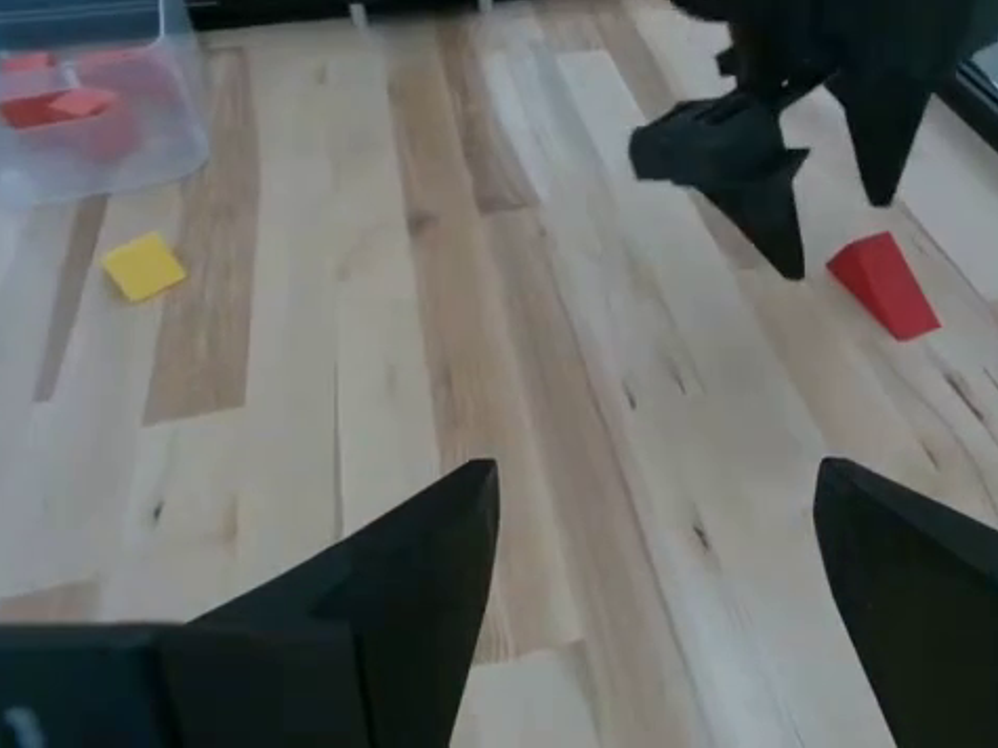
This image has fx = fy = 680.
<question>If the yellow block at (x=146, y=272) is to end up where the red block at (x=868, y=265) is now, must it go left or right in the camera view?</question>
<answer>Right.</answer>
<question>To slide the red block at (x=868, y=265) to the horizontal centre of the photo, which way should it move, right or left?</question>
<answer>Left.</answer>
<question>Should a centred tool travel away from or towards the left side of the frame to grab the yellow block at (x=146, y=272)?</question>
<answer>Towards.</answer>
